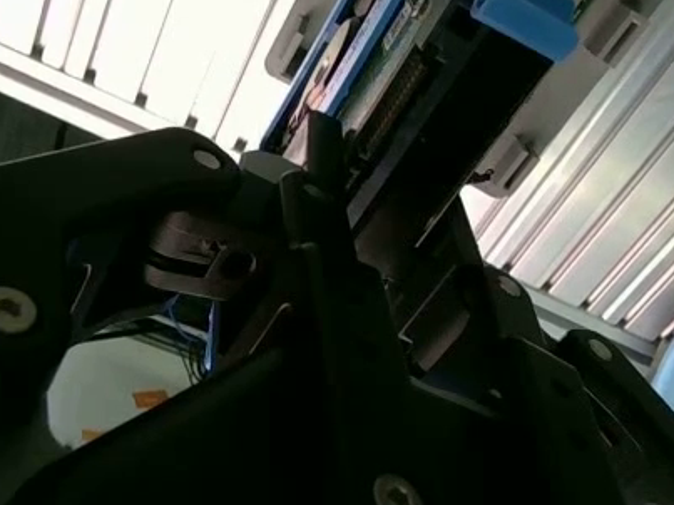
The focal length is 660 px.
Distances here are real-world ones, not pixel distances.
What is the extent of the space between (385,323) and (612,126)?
440 millimetres

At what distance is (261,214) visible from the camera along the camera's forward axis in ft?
0.380

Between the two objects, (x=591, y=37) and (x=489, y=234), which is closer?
(x=591, y=37)

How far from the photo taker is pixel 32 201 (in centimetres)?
8.7

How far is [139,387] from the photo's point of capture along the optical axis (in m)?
1.512

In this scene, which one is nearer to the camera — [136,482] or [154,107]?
[136,482]

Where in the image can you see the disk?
(459, 47)

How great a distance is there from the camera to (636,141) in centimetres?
48.1

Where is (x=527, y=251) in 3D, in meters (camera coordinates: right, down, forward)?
(0.153, -0.001, 0.534)

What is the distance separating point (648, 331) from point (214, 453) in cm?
57.5

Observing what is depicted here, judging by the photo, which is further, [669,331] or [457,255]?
[669,331]

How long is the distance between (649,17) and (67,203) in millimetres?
446

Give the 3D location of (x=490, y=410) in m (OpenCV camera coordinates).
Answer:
(0.022, 0.023, 0.096)

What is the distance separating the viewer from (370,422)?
7.5 centimetres

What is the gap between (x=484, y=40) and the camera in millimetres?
125

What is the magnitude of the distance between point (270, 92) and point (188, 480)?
430 mm

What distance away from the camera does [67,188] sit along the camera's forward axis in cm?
9.2

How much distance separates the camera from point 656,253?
0.531 metres
